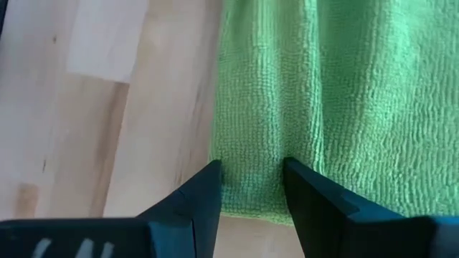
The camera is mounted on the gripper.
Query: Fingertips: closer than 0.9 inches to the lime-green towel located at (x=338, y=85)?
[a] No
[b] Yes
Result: [a]
